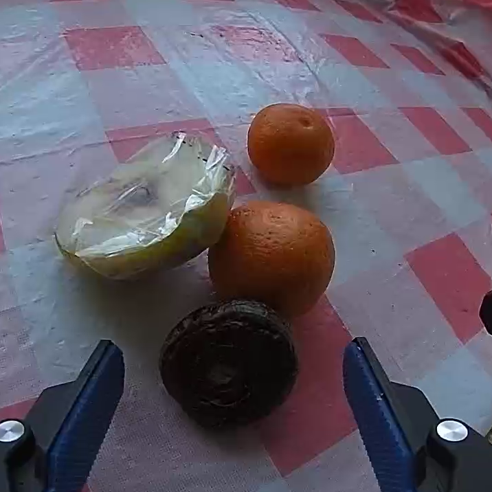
Left or right: which way does the plastic-wrapped cut fruit at (158, 209) travel to reach the orange at (291, 144) in this shot? right
If the robot picked up the orange at (291, 144) and set it down at the dark fruit at (227, 358), would the object move farther from the camera or closer to the camera? closer
I'm curious, is the plastic-wrapped cut fruit at (158, 209) wider than 2 cm? Return a boolean. true
Is the width of the orange at (291, 144) over 5.6 cm? Return a boolean. false
Given a 2 cm finger opening, is the dark fruit at (227, 358) too wide? Return a boolean. true
With the camera as the reference point, is the orange at (291, 144) closer or farther than the plastic-wrapped cut fruit at (158, 209)? farther
Which way does the dark fruit at (227, 358) have to go in the picture to reach the plastic-wrapped cut fruit at (158, 209)? Up or down? up
From the orange at (291, 144), is the dark fruit at (227, 358) down or up in the frame? down
